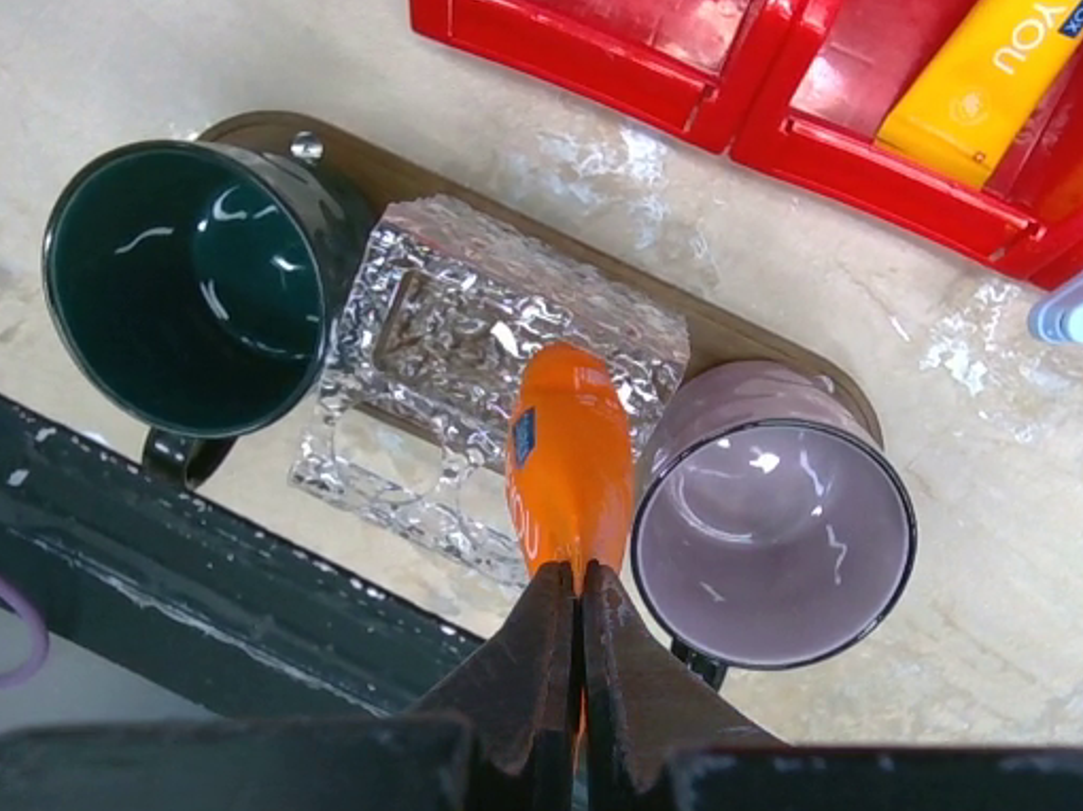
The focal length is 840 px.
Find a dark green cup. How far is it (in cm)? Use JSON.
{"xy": [200, 262], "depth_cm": 31.9}
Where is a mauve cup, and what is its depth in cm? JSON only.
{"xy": [776, 521], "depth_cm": 34.5}
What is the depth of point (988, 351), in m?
0.346
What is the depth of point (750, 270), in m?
0.342
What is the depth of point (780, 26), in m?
0.243
